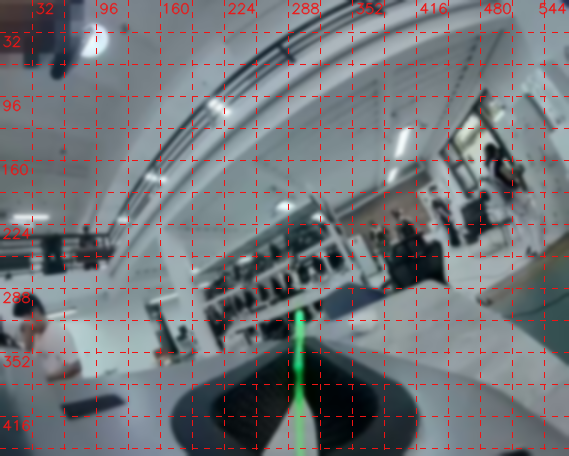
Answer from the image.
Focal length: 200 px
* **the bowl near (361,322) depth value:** 0.57 metres
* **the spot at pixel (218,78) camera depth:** 3.21 metres
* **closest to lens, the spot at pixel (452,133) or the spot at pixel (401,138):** the spot at pixel (401,138)
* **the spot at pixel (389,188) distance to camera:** 4.62 metres
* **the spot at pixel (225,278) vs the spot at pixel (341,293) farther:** the spot at pixel (225,278)
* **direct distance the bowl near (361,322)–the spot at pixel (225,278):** 2.30 metres
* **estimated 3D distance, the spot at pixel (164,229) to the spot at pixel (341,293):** 2.59 metres
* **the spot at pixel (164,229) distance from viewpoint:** 2.63 metres
